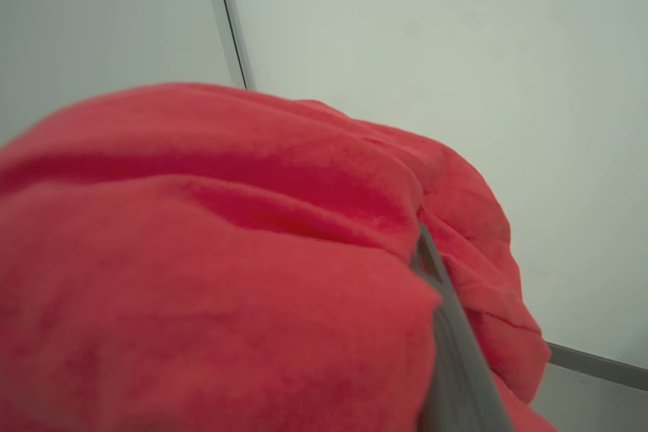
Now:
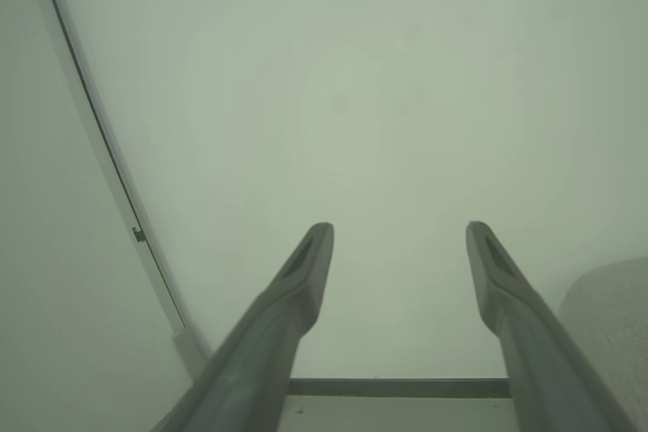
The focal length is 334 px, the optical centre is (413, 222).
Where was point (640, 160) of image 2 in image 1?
out of view
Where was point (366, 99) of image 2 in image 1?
out of view
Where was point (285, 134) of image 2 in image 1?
[425, 32]
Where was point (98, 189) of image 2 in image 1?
[227, 76]
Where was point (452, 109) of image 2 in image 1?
out of view
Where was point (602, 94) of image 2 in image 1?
out of view
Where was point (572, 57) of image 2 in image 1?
out of view
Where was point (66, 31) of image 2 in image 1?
out of view
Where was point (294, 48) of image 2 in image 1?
out of view
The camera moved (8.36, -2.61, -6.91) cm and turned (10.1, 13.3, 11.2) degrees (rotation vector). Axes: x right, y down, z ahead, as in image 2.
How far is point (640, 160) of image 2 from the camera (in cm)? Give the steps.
Same point in image 1: out of view, so can't triangulate
Estimated depth ~ 50.8 cm
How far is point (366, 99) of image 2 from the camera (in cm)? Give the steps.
Same point in image 1: out of view, so can't triangulate
Estimated depth ~ 56.9 cm
